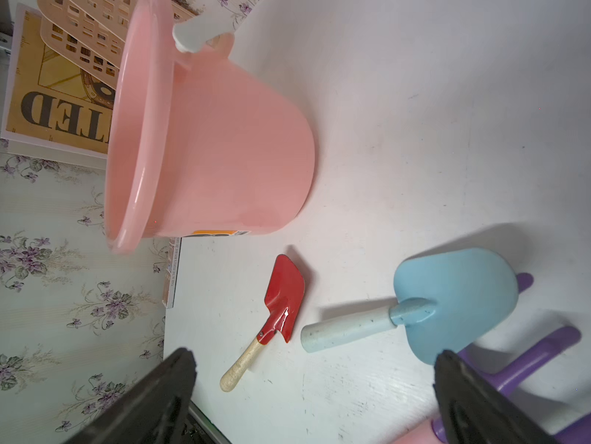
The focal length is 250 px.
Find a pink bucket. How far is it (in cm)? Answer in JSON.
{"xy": [211, 159], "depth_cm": 20.3}
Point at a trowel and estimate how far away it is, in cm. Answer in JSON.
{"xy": [457, 289], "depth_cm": 17.6}
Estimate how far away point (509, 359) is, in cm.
16.4
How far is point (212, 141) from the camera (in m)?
0.199
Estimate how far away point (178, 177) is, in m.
0.190
